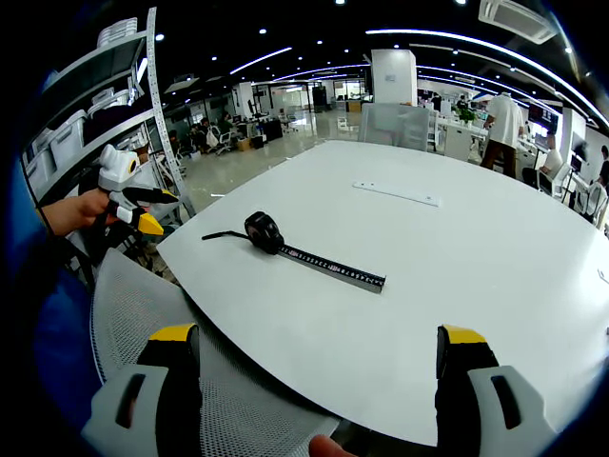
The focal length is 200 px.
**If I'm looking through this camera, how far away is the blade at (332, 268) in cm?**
38.2 centimetres

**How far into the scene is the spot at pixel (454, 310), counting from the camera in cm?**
27.7 centimetres

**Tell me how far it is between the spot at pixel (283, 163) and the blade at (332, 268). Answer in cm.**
73.0 centimetres

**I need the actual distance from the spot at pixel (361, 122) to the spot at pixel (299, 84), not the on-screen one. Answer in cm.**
603.0 centimetres

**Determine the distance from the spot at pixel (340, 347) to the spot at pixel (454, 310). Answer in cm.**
21.4 centimetres

